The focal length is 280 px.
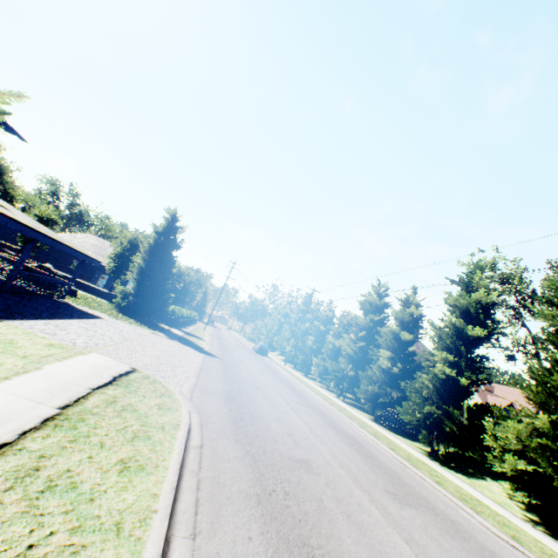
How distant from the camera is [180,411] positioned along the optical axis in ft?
21.8

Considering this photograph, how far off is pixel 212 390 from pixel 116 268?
2383 centimetres

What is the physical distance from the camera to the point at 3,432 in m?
3.57

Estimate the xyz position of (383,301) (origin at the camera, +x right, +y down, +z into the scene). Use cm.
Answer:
(1008, 215, 2698)

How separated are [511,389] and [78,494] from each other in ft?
260

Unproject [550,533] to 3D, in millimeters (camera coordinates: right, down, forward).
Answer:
(9400, 8796, 9656)

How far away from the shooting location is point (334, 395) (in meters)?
27.2

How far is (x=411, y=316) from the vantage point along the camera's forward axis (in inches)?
890

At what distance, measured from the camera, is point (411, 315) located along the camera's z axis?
22.5 m

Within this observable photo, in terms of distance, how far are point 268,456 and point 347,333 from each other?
2698cm

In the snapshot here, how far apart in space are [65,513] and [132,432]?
6.86 feet

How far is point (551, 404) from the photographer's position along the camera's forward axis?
10773 millimetres

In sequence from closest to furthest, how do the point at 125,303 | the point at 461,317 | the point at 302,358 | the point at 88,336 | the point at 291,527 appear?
the point at 291,527, the point at 88,336, the point at 461,317, the point at 125,303, the point at 302,358

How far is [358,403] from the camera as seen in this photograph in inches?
1119

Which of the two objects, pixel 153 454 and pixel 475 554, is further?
pixel 475 554

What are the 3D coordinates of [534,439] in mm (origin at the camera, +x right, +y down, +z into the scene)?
(9412, 5937, 10297)

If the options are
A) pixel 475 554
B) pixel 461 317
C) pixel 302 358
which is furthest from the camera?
pixel 302 358

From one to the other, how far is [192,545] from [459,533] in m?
6.93

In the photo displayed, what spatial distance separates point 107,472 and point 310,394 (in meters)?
18.7

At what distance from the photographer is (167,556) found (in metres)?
2.93

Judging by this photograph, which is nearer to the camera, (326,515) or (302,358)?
(326,515)

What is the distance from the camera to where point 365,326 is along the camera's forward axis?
2658 cm

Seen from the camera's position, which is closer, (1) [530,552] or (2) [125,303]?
(1) [530,552]
